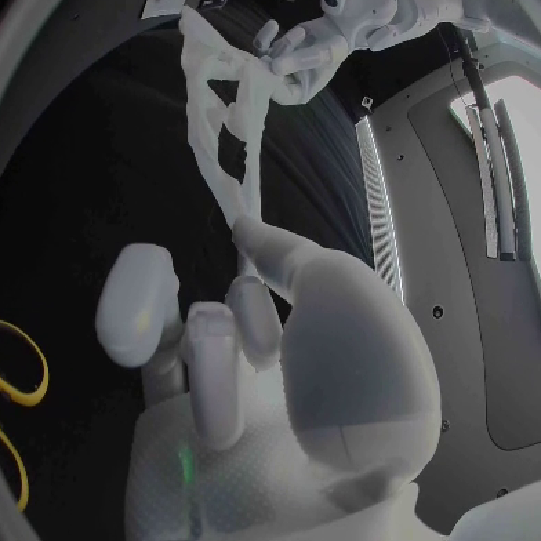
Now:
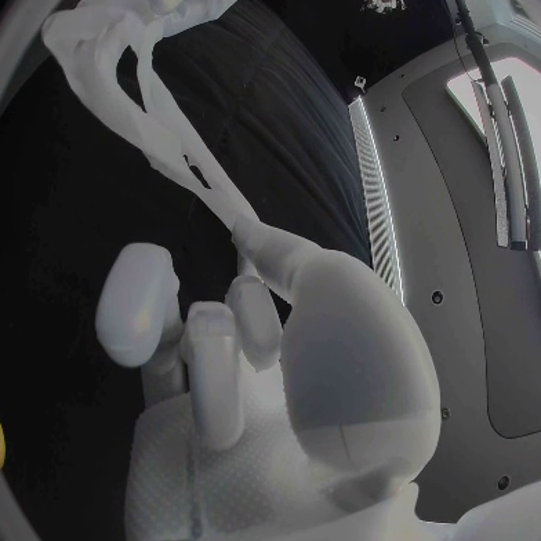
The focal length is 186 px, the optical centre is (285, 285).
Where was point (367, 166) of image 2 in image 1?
[372, 185]
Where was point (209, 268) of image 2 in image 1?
[224, 270]
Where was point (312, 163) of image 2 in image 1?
[320, 180]
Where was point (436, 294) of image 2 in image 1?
[437, 309]
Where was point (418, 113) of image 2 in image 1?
[422, 134]
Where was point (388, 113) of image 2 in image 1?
[393, 133]
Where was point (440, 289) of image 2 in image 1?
[441, 303]
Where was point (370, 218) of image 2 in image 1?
[374, 236]
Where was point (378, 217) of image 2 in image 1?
[382, 236]
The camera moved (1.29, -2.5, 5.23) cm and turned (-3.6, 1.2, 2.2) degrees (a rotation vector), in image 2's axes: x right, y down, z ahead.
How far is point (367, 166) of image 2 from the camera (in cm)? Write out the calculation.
Match in image 1: (372, 185)
Lens distortion: too large to triangulate
Estimated depth ≈ 168.3 cm
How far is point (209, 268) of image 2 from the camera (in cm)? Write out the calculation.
Match in image 1: (224, 270)
Lens distortion: small
Corrected for the turn = (224, 270) rotated by (3.6, -1.2, -2.2) degrees = (218, 260)
Disparity in x = 218 - 209 = 9 px, too small to triangulate
Estimated depth ≈ 48.0 cm
